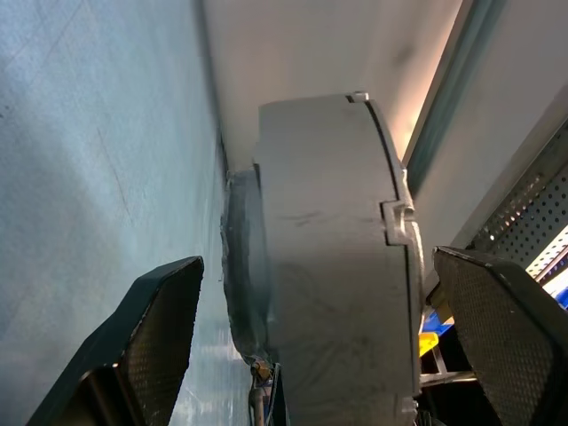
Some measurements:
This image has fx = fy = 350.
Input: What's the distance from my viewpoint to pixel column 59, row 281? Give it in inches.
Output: 5 in
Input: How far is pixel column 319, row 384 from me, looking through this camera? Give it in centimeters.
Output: 8 cm
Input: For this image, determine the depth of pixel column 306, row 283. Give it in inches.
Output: 3 in
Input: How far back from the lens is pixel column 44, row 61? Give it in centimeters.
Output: 12 cm
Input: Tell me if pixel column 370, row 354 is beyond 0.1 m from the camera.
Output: no
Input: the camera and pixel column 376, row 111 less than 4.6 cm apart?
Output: no
